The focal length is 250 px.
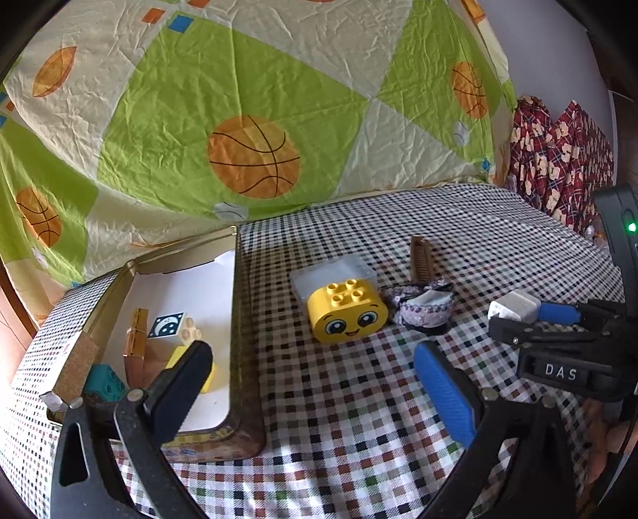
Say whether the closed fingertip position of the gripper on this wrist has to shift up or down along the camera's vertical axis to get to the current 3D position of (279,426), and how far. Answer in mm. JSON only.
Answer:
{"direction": "down", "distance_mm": 69}

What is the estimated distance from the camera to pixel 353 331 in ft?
0.638

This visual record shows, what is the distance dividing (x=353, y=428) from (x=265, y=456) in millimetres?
60

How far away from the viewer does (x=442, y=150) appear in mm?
454

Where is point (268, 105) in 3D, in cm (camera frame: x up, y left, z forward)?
(28.1, 7.3, 33.6)

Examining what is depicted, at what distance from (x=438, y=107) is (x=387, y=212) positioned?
30.3 centimetres

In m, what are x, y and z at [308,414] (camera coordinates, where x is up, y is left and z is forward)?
(-0.097, 0.002, 0.147)

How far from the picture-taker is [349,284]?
195 mm

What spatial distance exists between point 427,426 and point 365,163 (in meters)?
0.444

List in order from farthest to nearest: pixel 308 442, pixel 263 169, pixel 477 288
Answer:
pixel 263 169
pixel 477 288
pixel 308 442

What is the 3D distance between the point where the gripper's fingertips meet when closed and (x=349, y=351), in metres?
0.073

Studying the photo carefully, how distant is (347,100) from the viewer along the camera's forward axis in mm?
362

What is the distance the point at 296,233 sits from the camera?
0.392 m

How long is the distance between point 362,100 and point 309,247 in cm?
30.3

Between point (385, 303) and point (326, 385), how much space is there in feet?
0.282

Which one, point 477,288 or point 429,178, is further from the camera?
point 429,178

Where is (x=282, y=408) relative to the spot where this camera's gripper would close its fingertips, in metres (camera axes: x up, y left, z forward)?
(-0.061, 0.021, 0.022)

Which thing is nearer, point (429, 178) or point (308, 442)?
point (308, 442)

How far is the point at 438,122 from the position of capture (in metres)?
0.418

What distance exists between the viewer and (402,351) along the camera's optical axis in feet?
0.585

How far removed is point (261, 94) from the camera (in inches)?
12.70

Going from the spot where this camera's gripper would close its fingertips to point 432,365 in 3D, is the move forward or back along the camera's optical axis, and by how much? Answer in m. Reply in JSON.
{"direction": "back", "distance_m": 0.042}

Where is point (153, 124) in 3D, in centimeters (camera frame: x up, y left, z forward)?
(25.0, 26.7, 29.0)

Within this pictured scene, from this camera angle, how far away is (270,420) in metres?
0.144

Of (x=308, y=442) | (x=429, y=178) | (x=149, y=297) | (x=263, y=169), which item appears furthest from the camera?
(x=429, y=178)

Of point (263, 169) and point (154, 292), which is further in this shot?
point (263, 169)

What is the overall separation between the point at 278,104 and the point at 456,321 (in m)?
0.406
